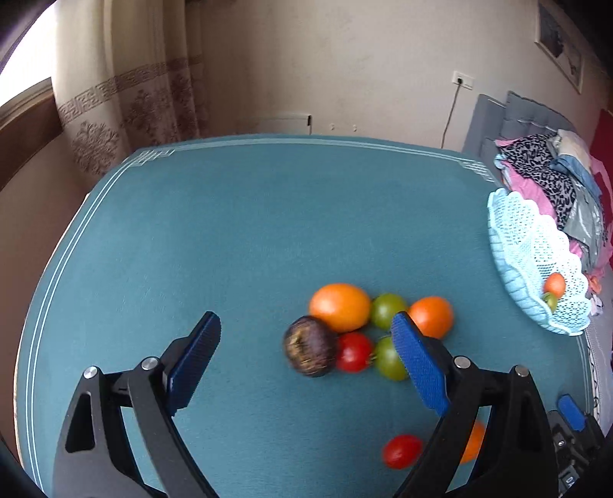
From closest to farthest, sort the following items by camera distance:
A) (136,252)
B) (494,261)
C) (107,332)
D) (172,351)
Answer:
1. (172,351)
2. (107,332)
3. (136,252)
4. (494,261)

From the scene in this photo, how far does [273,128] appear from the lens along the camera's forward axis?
4.057ft

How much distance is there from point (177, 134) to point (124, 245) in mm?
772

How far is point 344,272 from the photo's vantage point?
0.686ft

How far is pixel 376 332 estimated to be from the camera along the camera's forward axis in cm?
17.3

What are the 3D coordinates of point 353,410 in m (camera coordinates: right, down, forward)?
(0.034, 0.110, 0.135)

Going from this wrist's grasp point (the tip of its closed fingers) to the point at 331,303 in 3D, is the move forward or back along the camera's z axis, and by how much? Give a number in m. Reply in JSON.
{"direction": "forward", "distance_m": 0.027}

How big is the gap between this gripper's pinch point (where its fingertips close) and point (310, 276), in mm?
75

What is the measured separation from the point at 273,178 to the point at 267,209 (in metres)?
0.062

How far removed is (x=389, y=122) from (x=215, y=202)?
1.370 metres

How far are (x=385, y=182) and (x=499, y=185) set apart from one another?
298mm

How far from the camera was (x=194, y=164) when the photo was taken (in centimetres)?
31.3

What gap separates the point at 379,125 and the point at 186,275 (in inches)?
56.34

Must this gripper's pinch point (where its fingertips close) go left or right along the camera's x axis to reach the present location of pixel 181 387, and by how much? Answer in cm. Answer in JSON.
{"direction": "left", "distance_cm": 4.2}

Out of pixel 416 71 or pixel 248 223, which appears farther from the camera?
pixel 416 71

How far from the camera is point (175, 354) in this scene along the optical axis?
7.2cm

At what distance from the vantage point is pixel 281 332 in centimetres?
17.1

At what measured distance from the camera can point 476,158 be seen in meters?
0.412

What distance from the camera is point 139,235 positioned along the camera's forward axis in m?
0.217

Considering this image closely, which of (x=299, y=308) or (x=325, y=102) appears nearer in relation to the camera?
(x=299, y=308)

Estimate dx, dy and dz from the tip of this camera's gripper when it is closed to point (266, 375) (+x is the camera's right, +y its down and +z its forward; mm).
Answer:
(-26, 52, 18)

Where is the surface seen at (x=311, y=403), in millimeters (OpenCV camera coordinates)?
(5, 103, 138)

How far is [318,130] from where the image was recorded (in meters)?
1.267

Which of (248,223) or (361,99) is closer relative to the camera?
(248,223)

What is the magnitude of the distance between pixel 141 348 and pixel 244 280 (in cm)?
10.8

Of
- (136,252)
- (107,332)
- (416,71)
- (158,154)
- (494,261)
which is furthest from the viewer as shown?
(416,71)

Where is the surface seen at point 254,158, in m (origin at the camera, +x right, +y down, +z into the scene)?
(-0.073, -0.139, 0.327)
